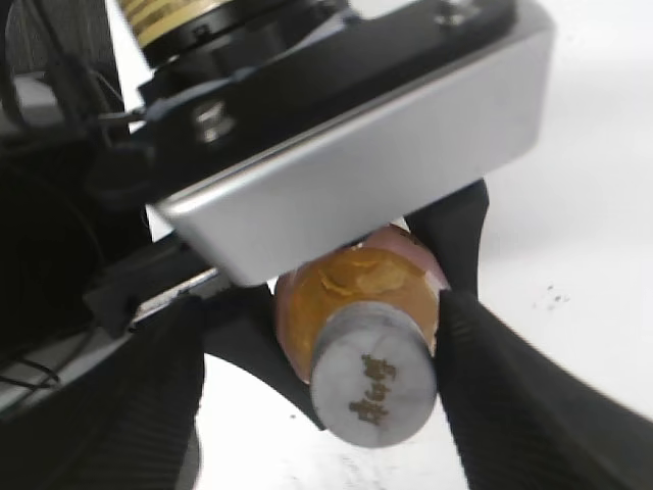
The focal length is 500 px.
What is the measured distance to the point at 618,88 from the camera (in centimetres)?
32.2

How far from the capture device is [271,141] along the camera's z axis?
0.269ft

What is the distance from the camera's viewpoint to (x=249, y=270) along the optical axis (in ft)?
0.294

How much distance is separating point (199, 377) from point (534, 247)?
0.279 m

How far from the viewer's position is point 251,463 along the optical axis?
0.348 m

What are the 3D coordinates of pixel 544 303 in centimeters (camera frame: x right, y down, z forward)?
(14.6, 5.2, 34.1)

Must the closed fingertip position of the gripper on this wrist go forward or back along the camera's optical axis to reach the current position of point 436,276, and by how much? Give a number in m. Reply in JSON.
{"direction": "forward", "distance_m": 0.050}

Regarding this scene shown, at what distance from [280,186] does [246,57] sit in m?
0.060

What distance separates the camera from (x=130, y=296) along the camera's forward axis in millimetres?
173

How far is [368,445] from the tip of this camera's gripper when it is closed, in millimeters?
30

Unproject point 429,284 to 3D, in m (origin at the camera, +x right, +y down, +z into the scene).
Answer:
(0.033, 0.019, 0.165)

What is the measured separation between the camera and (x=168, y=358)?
0.305ft

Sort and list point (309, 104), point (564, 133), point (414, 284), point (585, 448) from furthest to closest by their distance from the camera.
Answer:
point (564, 133) > point (414, 284) > point (309, 104) > point (585, 448)

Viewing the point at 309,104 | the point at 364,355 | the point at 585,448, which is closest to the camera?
the point at 585,448

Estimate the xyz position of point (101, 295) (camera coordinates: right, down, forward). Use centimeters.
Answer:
(-7.6, 2.3, 16.9)

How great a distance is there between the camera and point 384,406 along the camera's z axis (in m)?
0.120

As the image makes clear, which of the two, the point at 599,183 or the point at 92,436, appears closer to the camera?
the point at 92,436

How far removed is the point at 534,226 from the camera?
0.333 metres

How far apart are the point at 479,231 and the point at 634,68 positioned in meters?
0.227

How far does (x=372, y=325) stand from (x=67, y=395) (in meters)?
0.068

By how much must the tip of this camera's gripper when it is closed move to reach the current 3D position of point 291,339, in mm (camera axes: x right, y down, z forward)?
(-11, 12, 47)

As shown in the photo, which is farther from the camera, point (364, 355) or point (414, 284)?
point (414, 284)

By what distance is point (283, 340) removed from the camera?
0.568 feet

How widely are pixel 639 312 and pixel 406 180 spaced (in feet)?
1.079

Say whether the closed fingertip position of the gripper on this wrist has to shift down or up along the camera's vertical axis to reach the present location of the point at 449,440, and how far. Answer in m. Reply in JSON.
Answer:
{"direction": "down", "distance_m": 0.124}

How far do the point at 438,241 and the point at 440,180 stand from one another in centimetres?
8.5
